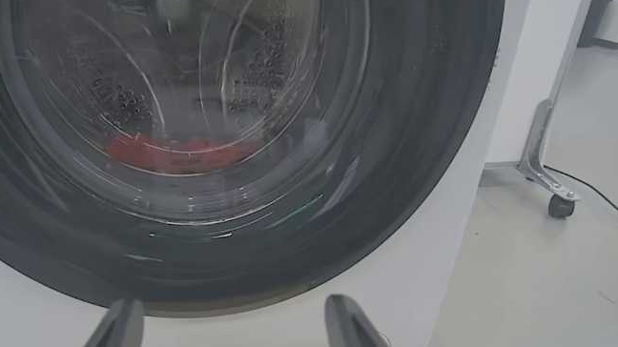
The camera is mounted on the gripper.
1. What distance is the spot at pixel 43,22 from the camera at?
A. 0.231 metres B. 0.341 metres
B.
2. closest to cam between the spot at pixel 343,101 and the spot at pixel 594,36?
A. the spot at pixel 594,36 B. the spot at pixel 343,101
B.
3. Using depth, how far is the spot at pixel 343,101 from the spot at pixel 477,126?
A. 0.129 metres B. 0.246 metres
A.
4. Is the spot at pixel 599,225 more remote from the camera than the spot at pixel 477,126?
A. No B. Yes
B.
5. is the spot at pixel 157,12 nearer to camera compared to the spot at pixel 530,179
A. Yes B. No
A.
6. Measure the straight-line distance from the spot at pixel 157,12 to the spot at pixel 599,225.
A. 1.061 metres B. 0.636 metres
A.
